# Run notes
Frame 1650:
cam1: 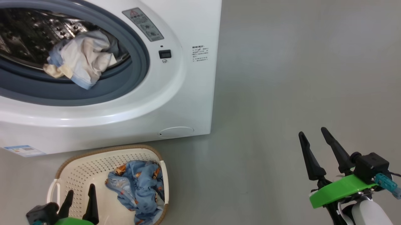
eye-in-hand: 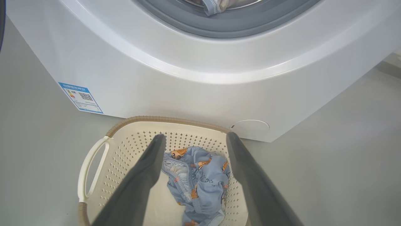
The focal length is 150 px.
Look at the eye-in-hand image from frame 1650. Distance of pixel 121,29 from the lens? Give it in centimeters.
24.2
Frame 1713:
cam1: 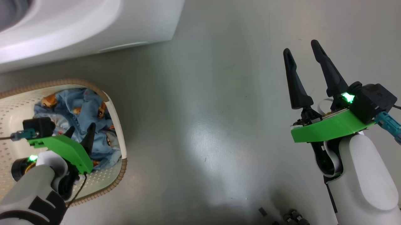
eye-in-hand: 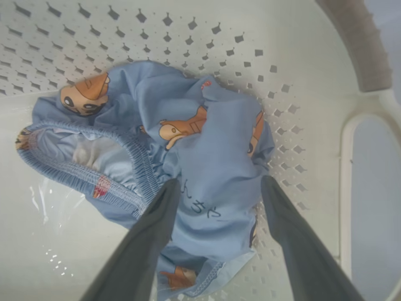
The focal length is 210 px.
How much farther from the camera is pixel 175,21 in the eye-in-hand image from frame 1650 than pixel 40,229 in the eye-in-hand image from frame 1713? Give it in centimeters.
4.1
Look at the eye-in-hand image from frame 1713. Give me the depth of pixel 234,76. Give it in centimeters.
13.6
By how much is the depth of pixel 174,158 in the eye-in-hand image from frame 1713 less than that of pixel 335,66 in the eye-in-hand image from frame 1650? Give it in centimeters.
11.5
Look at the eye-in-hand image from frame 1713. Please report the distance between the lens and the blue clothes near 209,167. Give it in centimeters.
11.4
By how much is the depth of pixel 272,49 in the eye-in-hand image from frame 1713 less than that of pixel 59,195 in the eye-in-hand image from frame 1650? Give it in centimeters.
24.0
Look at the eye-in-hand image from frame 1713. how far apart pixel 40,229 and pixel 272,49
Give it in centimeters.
23.7
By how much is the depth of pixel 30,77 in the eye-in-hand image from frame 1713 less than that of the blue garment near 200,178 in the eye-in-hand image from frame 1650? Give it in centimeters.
19.6
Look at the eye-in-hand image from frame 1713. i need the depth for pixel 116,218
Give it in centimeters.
18.8
